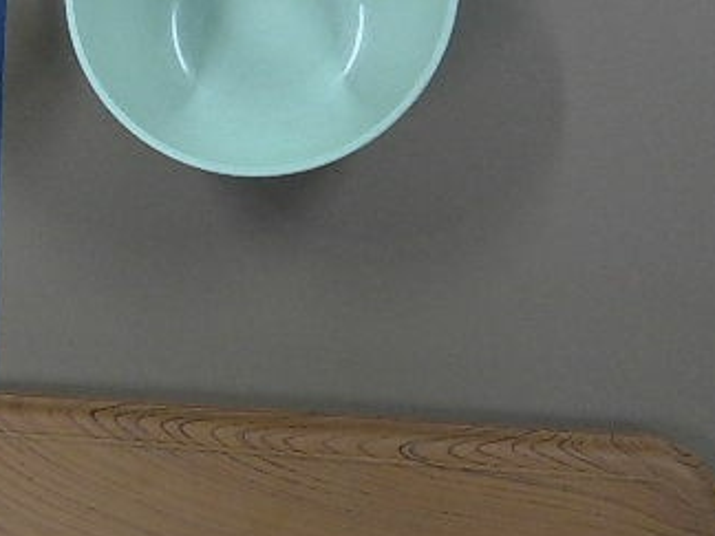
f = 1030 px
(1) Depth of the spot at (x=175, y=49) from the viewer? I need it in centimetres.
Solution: 38.9 cm
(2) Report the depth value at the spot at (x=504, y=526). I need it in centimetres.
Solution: 38.0 cm
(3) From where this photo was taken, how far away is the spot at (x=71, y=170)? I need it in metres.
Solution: 0.398 m
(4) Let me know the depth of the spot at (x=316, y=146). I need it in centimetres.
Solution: 36.0 cm
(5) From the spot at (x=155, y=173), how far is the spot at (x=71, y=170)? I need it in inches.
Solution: 1.3 in
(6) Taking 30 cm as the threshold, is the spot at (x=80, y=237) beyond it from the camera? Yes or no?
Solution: Yes
